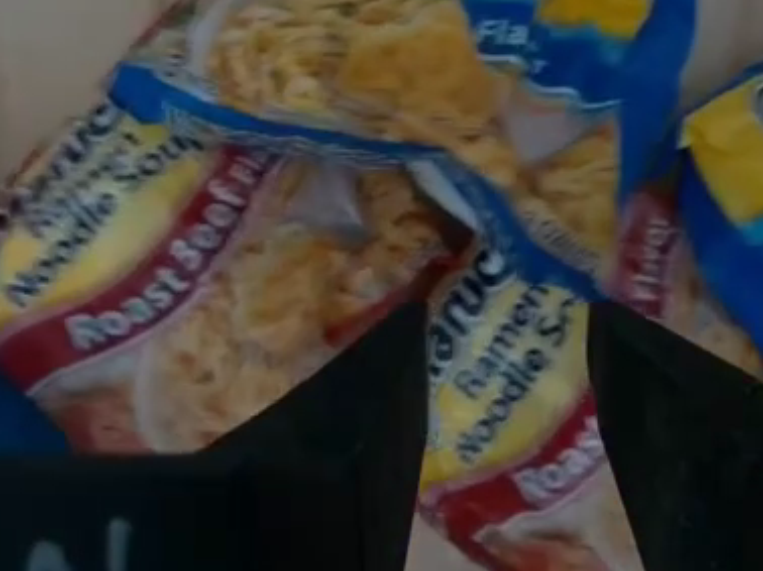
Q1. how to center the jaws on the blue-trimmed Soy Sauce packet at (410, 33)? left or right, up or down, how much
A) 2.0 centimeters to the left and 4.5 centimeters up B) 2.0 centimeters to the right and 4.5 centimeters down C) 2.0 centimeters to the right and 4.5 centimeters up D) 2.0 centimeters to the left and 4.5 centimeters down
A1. A) 2.0 centimeters to the left and 4.5 centimeters up

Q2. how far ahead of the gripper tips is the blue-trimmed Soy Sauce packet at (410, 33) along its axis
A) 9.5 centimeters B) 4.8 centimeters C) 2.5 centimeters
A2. B) 4.8 centimeters

